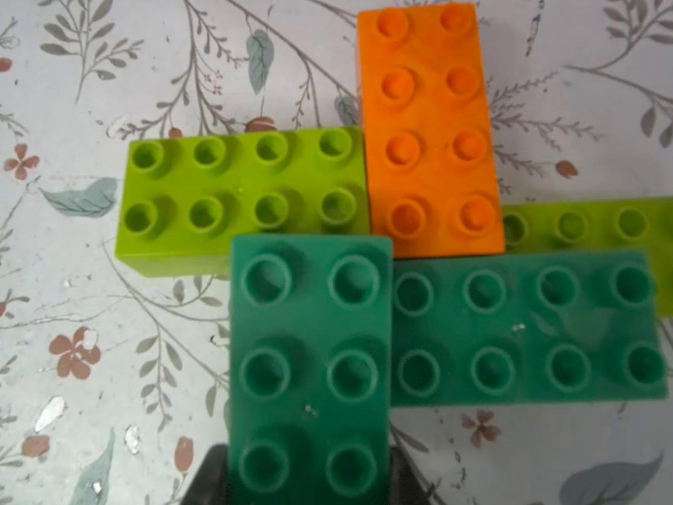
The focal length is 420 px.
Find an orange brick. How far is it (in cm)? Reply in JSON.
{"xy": [425, 117], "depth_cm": 11.7}
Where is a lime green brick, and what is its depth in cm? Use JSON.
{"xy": [208, 190], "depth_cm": 12.3}
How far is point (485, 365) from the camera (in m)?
0.103
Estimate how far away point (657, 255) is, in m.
0.118
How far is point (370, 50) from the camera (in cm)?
12.3
